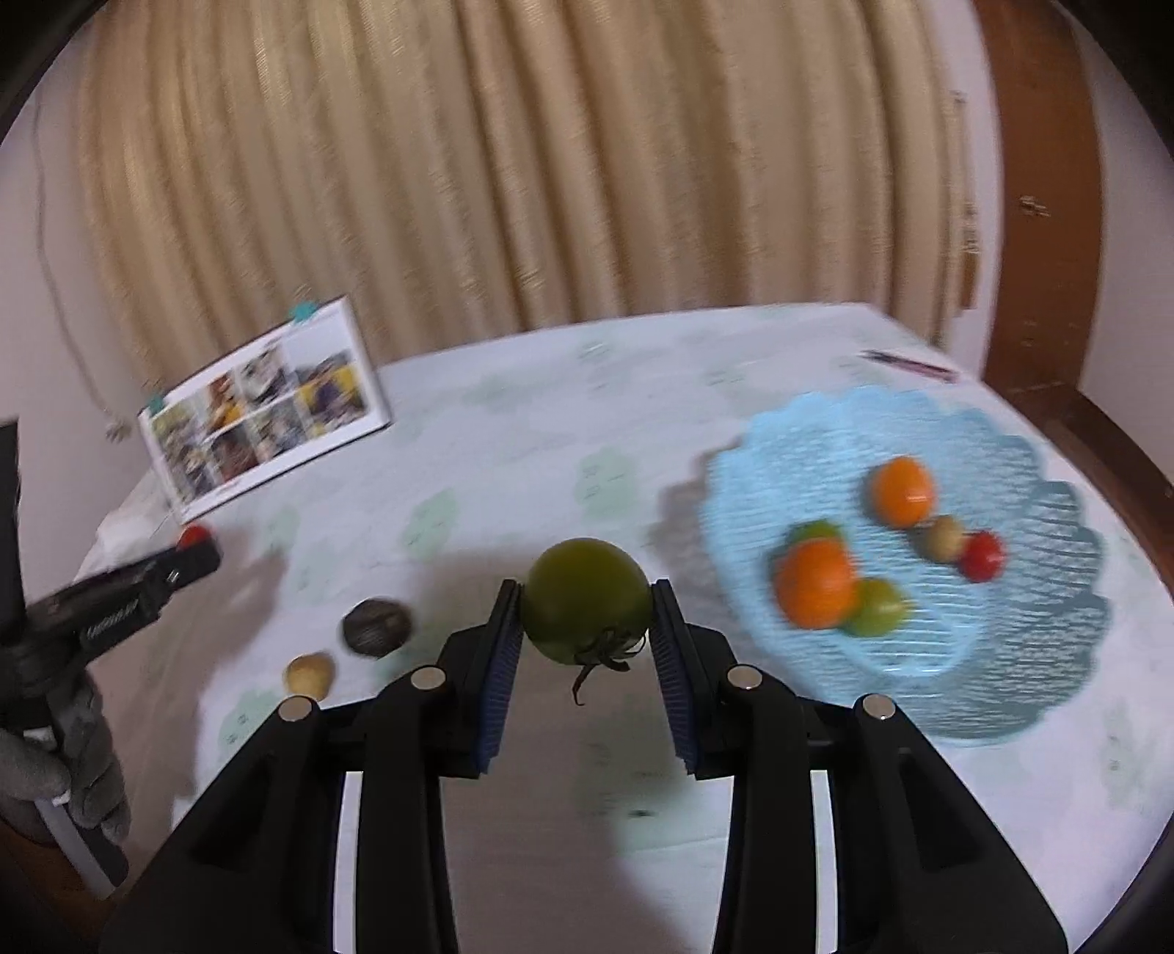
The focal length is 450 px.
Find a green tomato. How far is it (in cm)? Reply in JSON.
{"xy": [585, 599], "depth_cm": 10.4}
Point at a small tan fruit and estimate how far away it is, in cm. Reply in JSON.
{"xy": [310, 674], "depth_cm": 18.4}
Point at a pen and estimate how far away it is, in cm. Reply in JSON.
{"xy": [910, 364], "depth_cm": 35.0}
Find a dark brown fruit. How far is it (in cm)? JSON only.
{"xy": [376, 626], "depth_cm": 19.7}
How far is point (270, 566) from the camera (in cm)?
28.2
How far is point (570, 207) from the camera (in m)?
0.65
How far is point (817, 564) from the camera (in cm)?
15.8
